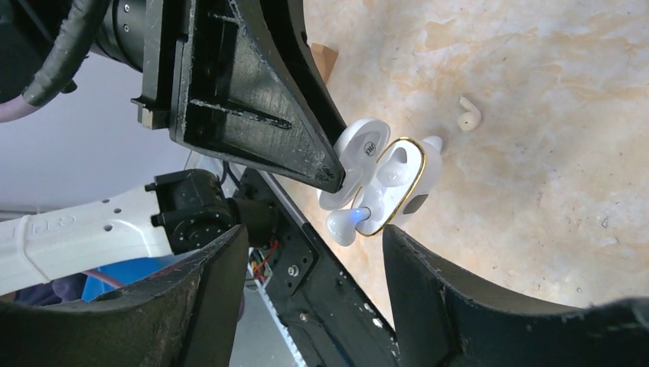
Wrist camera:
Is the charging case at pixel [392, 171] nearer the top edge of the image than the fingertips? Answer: yes
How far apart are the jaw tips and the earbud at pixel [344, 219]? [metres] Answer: 0.018
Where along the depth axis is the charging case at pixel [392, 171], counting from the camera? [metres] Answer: 0.155
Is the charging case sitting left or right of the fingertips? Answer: right
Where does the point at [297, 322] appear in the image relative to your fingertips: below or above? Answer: below
